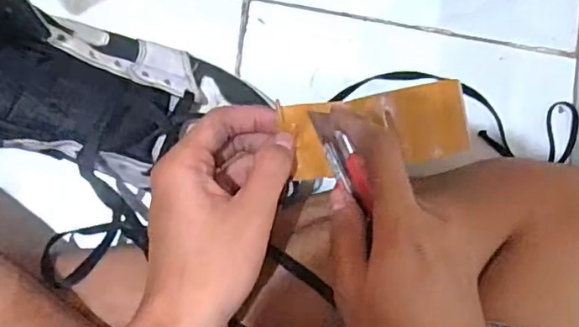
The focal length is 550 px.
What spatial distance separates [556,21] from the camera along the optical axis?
1.553 ft

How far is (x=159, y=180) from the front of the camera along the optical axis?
0.975 feet

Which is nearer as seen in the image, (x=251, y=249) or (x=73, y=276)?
(x=251, y=249)

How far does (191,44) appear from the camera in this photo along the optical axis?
43.4cm

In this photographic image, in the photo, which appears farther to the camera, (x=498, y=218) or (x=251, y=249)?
(x=498, y=218)

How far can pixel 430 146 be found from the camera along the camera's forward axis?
0.369m

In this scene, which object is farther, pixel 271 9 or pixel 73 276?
pixel 271 9

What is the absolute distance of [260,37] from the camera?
0.440 metres

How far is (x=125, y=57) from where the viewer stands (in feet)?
1.216

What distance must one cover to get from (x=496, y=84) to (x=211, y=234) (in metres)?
0.299

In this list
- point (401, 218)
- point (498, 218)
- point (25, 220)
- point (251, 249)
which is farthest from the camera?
point (25, 220)

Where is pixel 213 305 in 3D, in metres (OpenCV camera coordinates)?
(-0.036, 0.069, 0.274)

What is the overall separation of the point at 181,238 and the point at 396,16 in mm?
277

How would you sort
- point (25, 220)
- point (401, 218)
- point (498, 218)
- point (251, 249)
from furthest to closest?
point (25, 220) → point (498, 218) → point (251, 249) → point (401, 218)

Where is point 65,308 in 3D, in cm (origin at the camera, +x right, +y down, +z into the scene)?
(-13.5, 8.8, 35.1)

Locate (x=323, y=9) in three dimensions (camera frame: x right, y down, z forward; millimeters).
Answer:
(28, -124, 448)

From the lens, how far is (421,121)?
361 millimetres

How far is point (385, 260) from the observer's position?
0.255 m

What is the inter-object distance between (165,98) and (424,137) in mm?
176

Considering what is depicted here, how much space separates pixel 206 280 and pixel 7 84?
0.176m

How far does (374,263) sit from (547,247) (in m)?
0.150

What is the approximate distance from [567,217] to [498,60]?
0.166m

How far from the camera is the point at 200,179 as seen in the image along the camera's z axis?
29.2 centimetres
